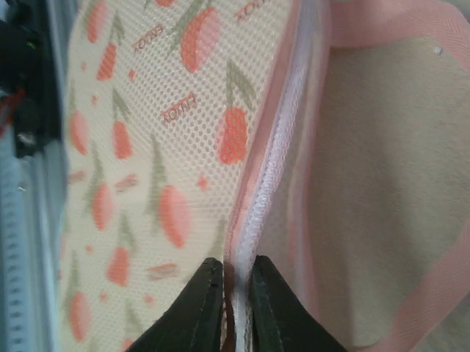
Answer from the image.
- What is the depth gap between the gripper fingertips and the bag at [230, 141], along the approach direction only? Report lengths in centimeters.
- 4.0 cm
- how much sideways and how much vertical for the gripper to target the bag at [230, 141]
Report lengths in centimeters.
- left by 0.3 cm, up by 3.2 cm
